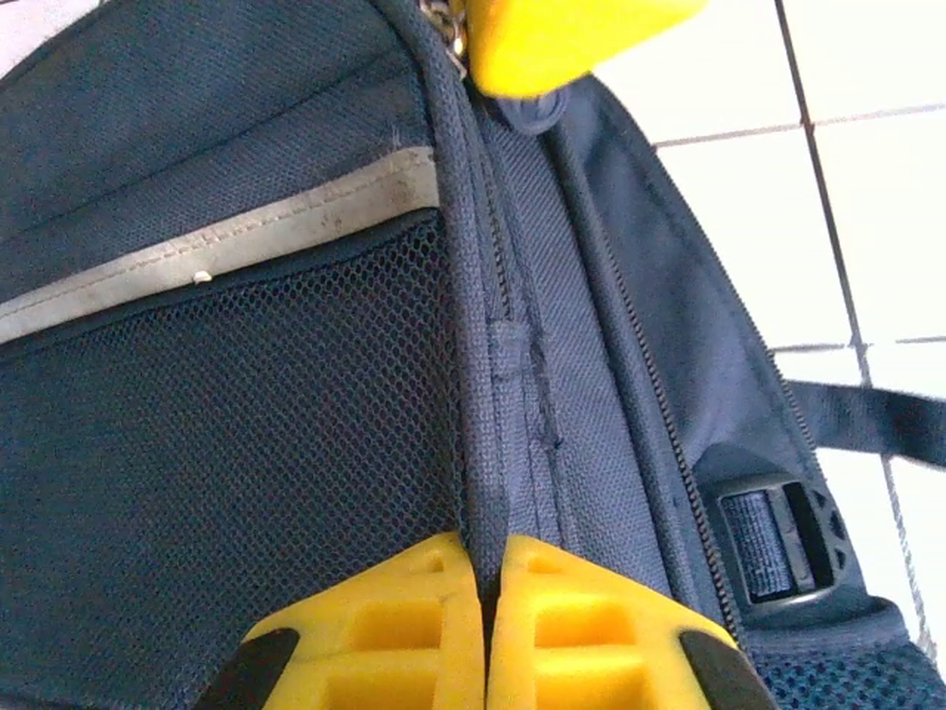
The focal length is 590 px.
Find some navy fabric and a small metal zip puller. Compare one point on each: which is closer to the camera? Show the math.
Navy fabric: at (849, 417), depth: about 20.6 cm
Small metal zip puller: at (448, 22), depth: about 10.0 cm
Depths: 10.0 < 20.6
Closer to the camera: small metal zip puller
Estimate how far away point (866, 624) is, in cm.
14.2
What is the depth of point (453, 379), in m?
0.093
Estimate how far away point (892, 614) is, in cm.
14.4
